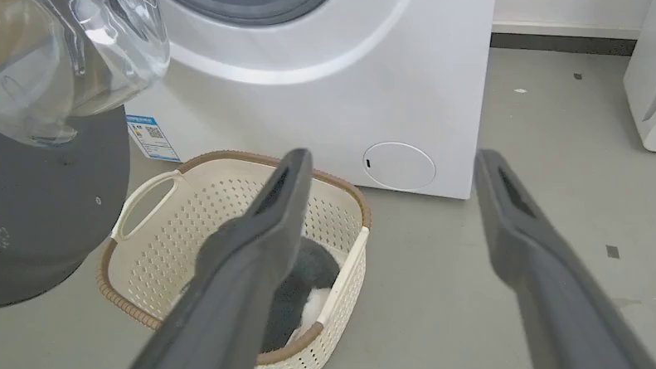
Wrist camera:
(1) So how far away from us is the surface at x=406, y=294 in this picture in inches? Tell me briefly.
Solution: 23.0 in.
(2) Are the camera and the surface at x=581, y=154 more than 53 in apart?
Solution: No
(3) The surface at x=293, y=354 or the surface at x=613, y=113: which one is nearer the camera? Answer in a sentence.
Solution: The surface at x=293, y=354 is closer to the camera.
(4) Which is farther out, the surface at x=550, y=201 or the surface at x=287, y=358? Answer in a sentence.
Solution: The surface at x=550, y=201 lies farther out.
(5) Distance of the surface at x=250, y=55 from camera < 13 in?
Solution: No
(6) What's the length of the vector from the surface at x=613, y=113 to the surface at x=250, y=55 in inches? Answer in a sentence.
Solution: The distance is about 27.4 in.
